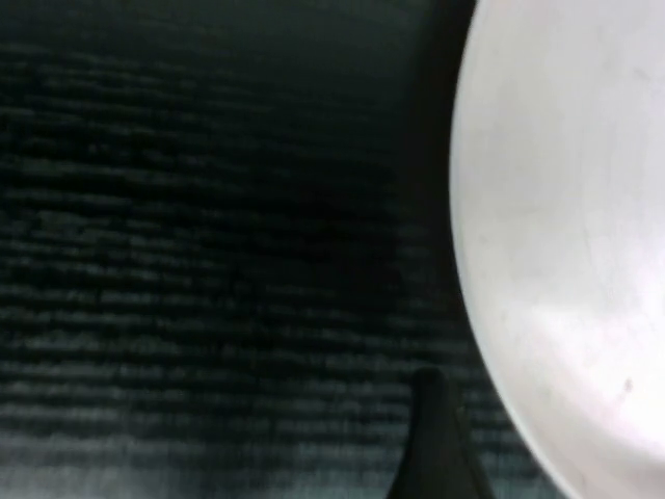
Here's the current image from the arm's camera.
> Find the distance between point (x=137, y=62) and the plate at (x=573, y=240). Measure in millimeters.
113
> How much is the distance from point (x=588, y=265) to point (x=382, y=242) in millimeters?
57
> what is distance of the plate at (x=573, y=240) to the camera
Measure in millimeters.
161
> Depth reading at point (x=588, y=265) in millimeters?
163
